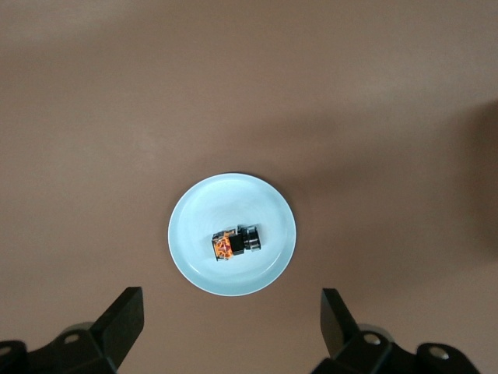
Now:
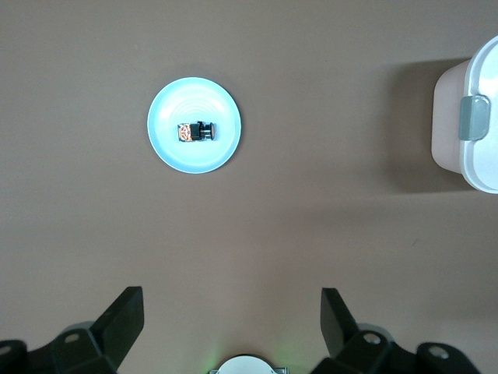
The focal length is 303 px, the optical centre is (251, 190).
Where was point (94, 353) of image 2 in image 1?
on the gripper
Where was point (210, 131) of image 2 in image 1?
[257, 239]
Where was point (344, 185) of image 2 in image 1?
[432, 264]
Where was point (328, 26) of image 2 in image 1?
[384, 75]
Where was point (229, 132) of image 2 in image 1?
[280, 235]
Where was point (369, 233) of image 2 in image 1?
[472, 314]
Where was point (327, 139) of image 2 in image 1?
[404, 215]
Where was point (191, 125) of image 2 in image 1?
[231, 238]
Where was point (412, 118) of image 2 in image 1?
out of view
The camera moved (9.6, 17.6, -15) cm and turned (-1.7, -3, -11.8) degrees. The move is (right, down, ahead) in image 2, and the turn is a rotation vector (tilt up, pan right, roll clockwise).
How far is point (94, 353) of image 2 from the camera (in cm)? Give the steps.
Same point in image 1: it moves with the camera, so can't triangulate
Estimated depth ≈ 9.4 cm
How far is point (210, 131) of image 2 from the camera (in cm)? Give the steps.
Same point in image 1: (257, 239)
Lens distortion: small
Without the rotation = (257, 239) rotated by (1.7, 3, 11.8) degrees = (264, 232)
Shift in y = 232 − 131 = 101 px
Pixels from centre = 232 − 190 = 42 px
Depth = (focal length × move down − pixels from centre × move ahead) ÷ shift = (303 × 17.6 − 42 × (-15)) ÷ 101 = (5332.8 − (-630)) ÷ 101 = 5962.8 ÷ 101 = 59.0 cm
